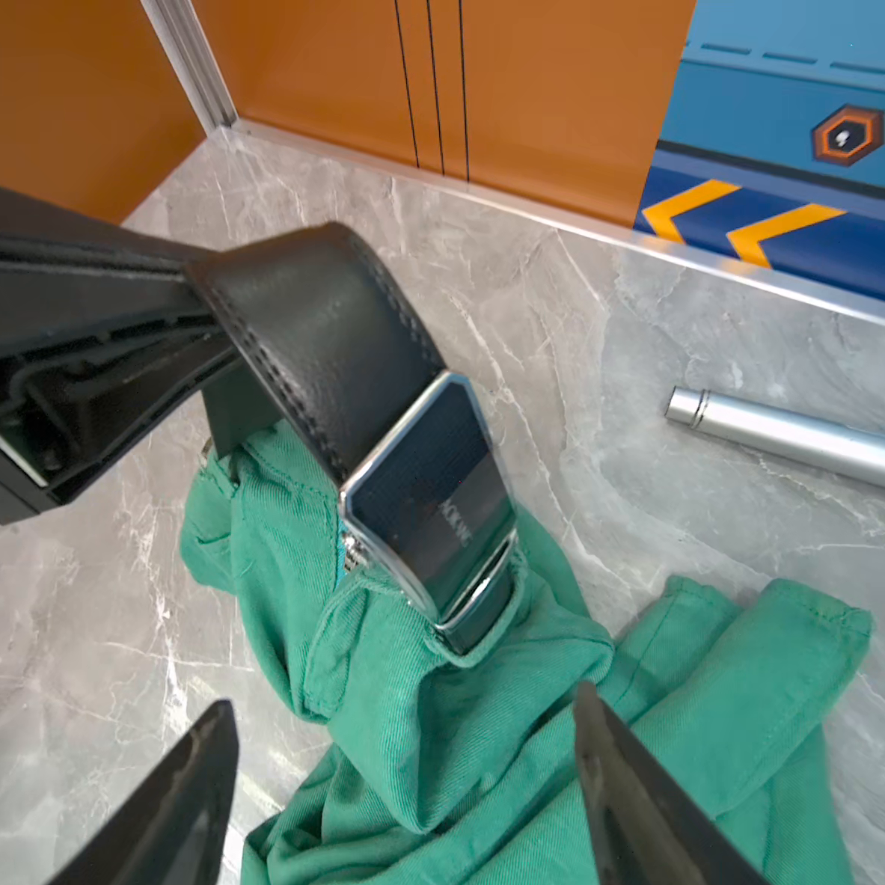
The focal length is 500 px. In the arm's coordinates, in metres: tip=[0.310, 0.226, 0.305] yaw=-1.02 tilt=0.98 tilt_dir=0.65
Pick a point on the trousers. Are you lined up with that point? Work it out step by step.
Trousers: pixel (480, 761)
Where the gripper would land if lowered vertically: (469, 737)
Gap right in the picture: about 0.005 m
Gap up in the picture: about -0.010 m
Picture right, in the arm's axes = (cos(yaw), sin(yaw)) = (cos(-1.02), sin(-1.02)) = (0.523, -0.852)
Picture up, in the arm's axes = (-sin(yaw), cos(yaw)) = (0.852, 0.523)
Move = gap right * picture right + gap up * picture up = 0.005 * (0.523, -0.852) + (-0.010) * (0.852, 0.523) = (-0.006, -0.009) m
New position = tip + move = (0.310, 0.226) + (-0.006, -0.009) = (0.304, 0.217) m
Distance to move = sqrt((-0.006)^2 + (-0.009)^2) = 0.011 m
Lined up (within 0.02 m)? 0.011 < 0.02, so yes
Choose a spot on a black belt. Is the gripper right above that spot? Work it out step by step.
Black belt: pixel (327, 327)
Where the gripper would land if lowered vertically: (469, 737)
Gap right in the picture: about -0.015 m
Gap up in the picture: about 0.073 m
Picture right, in the arm's axes = (cos(yaw), sin(yaw)) = (cos(-1.02), sin(-1.02)) = (0.523, -0.852)
Picture up, in the arm's axes = (-sin(yaw), cos(yaw)) = (0.852, 0.523)
Move = gap right * picture right + gap up * picture up = -0.015 * (0.523, -0.852) + 0.073 * (0.852, 0.523) = (0.054, 0.051) m
New position = tip + move = (0.310, 0.226) + (0.054, 0.051) = (0.364, 0.277) m
Distance to move = sqrt(0.054^2 + 0.051^2) = 0.074 m
Lined up (within 0.02 m)? 0.074 >= 0.02, so no
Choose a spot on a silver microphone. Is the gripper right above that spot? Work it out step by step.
Silver microphone: pixel (854, 458)
Where the gripper would land if lowered vertically: (469, 737)
Gap right in the picture: about 0.282 m
Gap up in the picture: about 0.166 m
Picture right, in the arm's axes = (cos(yaw), sin(yaw)) = (cos(-1.02), sin(-1.02)) = (0.523, -0.852)
Picture up, in the arm's axes = (-sin(yaw), cos(yaw)) = (0.852, 0.523)
Move = gap right * picture right + gap up * picture up = 0.282 * (0.523, -0.852) + 0.166 * (0.852, 0.523) = (0.289, -0.153) m
New position = tip + move = (0.310, 0.226) + (0.289, -0.153) = (0.599, 0.073) m
Distance to move = sqrt(0.289^2 + (-0.153)^2) = 0.327 m
Lined up (within 0.02 m)? 0.327 >= 0.02, so no
